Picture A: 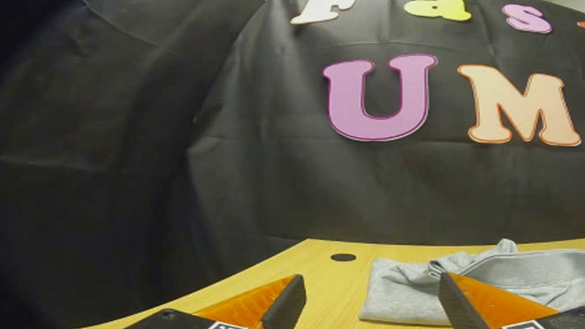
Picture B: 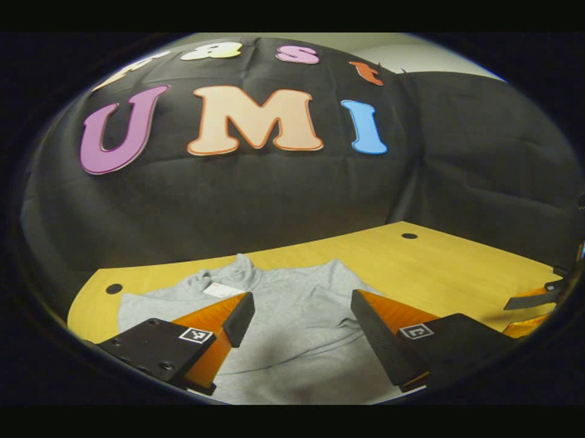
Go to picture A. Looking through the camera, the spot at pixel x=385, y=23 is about 737mm away.
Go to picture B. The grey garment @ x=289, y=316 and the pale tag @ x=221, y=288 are 170mm apart.
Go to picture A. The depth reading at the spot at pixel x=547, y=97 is 480mm.
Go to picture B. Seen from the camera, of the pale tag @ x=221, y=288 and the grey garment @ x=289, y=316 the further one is the pale tag.
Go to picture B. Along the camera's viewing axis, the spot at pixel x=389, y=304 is 106mm out.
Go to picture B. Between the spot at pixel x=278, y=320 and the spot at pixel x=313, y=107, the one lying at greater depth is the spot at pixel x=313, y=107.
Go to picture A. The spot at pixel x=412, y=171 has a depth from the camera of 647mm.
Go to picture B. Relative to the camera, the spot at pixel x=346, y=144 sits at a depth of 560mm.
